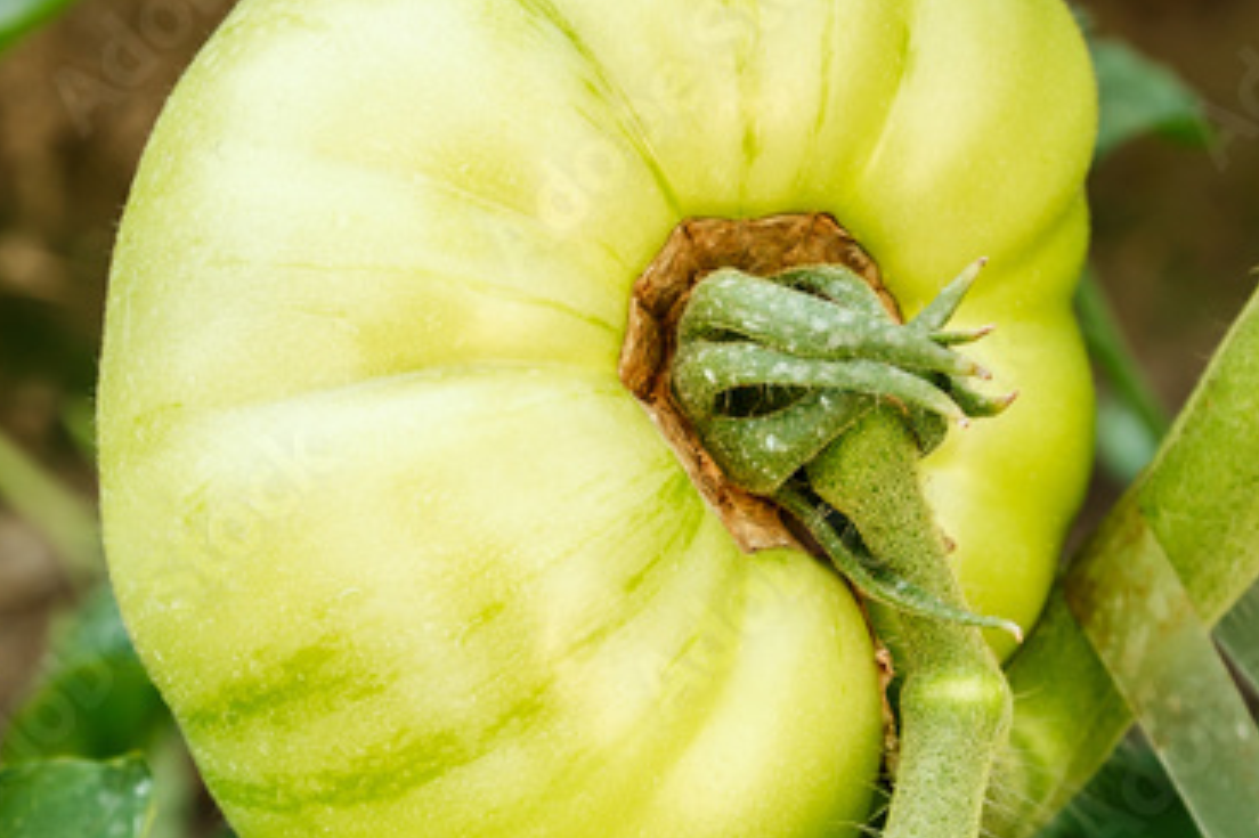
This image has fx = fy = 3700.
- To pick up the tomato calyx @ (819,395), how wide is it across? Reply in plain English.
- About 2.3 centimeters across.
- length the tomato calyx @ (819,395) please
Reply in plain English.
- around 3.3 centimeters
- Tell me how far it is between the large ribbed green tomato @ (480,340) and the tomato calyx @ (819,395). Reply in plain English.
- Roughly 2.4 centimeters.
